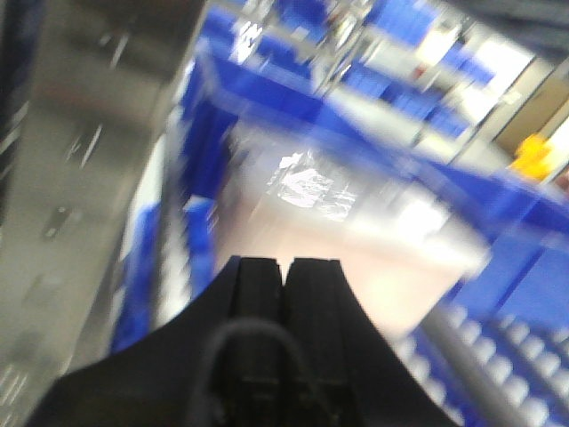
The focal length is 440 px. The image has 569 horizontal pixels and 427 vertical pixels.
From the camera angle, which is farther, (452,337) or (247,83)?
(247,83)

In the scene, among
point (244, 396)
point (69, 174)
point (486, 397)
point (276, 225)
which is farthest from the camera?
point (486, 397)

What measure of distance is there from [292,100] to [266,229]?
60.0 cm

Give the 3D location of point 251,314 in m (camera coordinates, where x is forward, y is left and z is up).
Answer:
(0.093, 0.005, -0.026)

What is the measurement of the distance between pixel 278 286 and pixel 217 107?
535 mm

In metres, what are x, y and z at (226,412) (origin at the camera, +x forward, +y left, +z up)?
(0.073, 0.008, -0.036)

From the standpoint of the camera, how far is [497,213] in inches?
37.87

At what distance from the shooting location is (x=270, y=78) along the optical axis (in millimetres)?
950

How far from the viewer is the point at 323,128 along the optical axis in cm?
96.8

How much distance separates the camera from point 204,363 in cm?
7.2

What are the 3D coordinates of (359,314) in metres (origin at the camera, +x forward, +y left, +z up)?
(0.093, -0.018, -0.026)

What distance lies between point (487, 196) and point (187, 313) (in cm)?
99.0

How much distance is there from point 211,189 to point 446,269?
0.364 metres

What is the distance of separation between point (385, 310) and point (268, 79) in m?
0.601

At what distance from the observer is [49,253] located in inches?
8.81

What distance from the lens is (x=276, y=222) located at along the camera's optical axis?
419 millimetres

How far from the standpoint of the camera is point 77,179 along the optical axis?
0.676 ft

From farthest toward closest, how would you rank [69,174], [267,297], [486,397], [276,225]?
[486,397]
[276,225]
[69,174]
[267,297]

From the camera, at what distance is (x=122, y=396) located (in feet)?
0.200

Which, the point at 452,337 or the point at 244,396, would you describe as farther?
the point at 452,337

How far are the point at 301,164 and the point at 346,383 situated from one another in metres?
0.456

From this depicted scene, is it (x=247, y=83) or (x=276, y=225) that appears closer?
(x=276, y=225)

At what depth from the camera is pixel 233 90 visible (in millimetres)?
945
